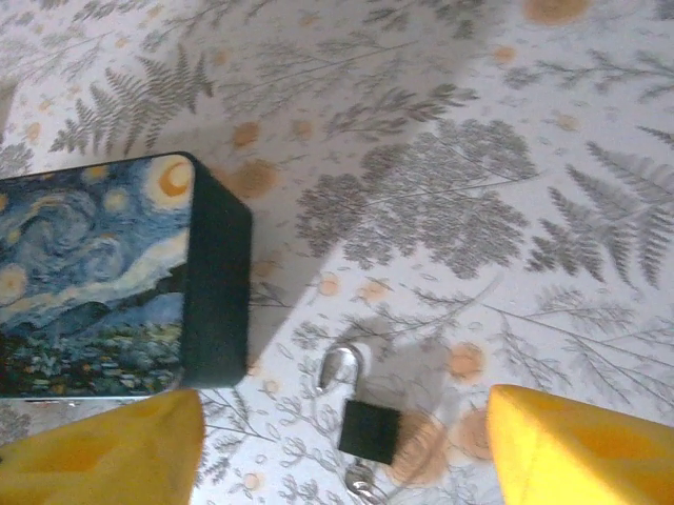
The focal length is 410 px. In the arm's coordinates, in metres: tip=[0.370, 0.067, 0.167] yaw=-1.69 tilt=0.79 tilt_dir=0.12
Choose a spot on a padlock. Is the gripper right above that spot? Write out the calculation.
Padlock: pixel (369, 429)
Going straight down, the gripper lands at: (406, 395)
Offset right in the picture ~ -0.021 m
Offset up in the picture ~ -0.017 m
Picture right, in the arm's axes = (cos(yaw), sin(yaw)) = (cos(-1.69), sin(-1.69)) = (-0.119, -0.993)
Picture up, in the arm's axes = (-sin(yaw), cos(yaw)) = (0.993, -0.119)
Move = offset right * picture right + offset up * picture up = -0.021 * (-0.119, -0.993) + (-0.017) * (0.993, -0.119) = (-0.014, 0.023) m
Goal = tip + move = (0.370, 0.067) + (-0.014, 0.023) = (0.356, 0.090) m
Distance to move = sqrt((-0.014)**2 + 0.023**2) = 0.027 m
Lined up (within 0.02 m)? 0.027 >= 0.02, so no
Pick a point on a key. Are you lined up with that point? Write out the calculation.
Key: pixel (360, 483)
Going straight down, the gripper lands at: (406, 395)
Offset right in the picture ~ -0.029 m
Offset up in the picture ~ -0.046 m
Picture right, in the arm's axes = (cos(yaw), sin(yaw)) = (cos(-1.69), sin(-1.69)) = (-0.119, -0.993)
Picture up, in the arm's axes = (-sin(yaw), cos(yaw)) = (0.993, -0.119)
Move = offset right * picture right + offset up * picture up = -0.029 * (-0.119, -0.993) + (-0.046) * (0.993, -0.119) = (-0.042, 0.034) m
Goal = tip + move = (0.370, 0.067) + (-0.042, 0.034) = (0.328, 0.101) m
Distance to move = sqrt((-0.042)**2 + 0.034**2) = 0.054 m
Lined up (within 0.02 m)? 0.054 >= 0.02, so no
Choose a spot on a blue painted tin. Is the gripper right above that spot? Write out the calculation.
Blue painted tin: pixel (100, 278)
Going straight down, the gripper lands at: (406, 395)
Offset right in the picture ~ -0.147 m
Offset up in the picture ~ 0.062 m
Picture right, in the arm's axes = (cos(yaw), sin(yaw)) = (cos(-1.69), sin(-1.69)) = (-0.119, -0.993)
Picture up, in the arm's axes = (-sin(yaw), cos(yaw)) = (0.993, -0.119)
Move = offset right * picture right + offset up * picture up = -0.147 * (-0.119, -0.993) + 0.062 * (0.993, -0.119) = (0.079, 0.139) m
Goal = tip + move = (0.370, 0.067) + (0.079, 0.139) = (0.449, 0.206) m
Distance to move = sqrt(0.079**2 + 0.139**2) = 0.160 m
Lined up (within 0.02 m)? 0.160 >= 0.02, so no
